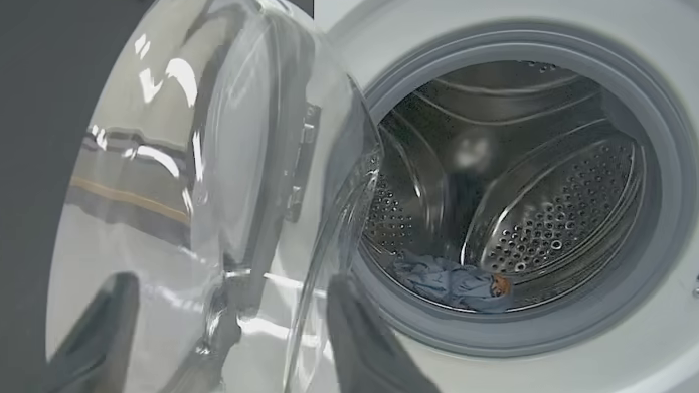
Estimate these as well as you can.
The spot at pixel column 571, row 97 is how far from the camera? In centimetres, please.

79.8cm

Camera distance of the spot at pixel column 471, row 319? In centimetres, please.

61.3cm

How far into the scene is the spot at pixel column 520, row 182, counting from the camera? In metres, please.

0.848m

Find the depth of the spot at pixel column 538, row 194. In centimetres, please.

84.8cm

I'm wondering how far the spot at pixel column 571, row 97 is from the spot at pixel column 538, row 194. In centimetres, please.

15.1cm

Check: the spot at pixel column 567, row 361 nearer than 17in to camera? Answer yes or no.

No

